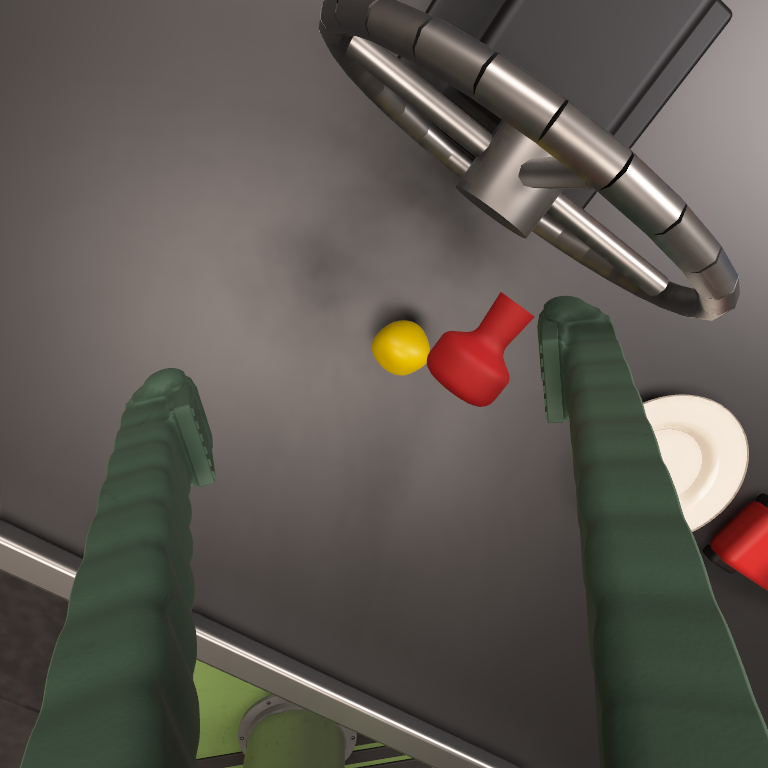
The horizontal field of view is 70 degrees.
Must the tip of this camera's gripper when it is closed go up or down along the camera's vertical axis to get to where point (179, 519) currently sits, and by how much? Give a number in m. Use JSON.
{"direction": "down", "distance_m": 0.040}

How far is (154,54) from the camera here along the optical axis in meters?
0.304

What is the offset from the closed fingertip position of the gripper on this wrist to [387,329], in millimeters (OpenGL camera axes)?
(8, 31, -105)

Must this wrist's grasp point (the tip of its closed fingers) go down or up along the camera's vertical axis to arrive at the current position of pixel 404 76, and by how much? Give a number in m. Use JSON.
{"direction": "up", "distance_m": 0.111}

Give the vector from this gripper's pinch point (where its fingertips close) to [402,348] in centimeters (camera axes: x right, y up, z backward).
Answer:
(1.7, 1.9, -9.8)

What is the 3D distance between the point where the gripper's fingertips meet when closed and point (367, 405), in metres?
0.150

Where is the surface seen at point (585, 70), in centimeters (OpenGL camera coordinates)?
(9.3, 14.5, -25.3)

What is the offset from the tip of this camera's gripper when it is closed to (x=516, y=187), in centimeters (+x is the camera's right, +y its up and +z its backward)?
(5.5, 7.1, 2.9)

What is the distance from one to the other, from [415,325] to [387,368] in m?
0.032

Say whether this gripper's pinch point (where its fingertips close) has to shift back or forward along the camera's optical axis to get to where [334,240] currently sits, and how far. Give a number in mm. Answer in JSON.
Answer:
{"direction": "forward", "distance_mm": 109}

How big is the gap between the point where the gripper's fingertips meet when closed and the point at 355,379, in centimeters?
14.2

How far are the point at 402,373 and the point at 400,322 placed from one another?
1.27 inches

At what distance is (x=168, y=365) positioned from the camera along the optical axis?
0.367 m

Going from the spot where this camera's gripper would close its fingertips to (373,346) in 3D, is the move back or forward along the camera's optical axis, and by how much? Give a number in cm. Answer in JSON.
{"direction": "forward", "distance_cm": 11.2}

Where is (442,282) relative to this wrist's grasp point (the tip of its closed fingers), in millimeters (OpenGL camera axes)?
(44, 63, -121)

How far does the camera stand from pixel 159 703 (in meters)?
0.083

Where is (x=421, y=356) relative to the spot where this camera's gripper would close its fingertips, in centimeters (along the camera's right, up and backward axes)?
(2.9, 1.4, -10.4)

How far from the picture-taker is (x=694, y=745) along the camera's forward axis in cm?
6.0

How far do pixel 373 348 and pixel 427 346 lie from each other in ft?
0.112

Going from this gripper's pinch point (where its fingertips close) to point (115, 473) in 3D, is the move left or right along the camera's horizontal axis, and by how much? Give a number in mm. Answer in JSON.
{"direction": "left", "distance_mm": 71}
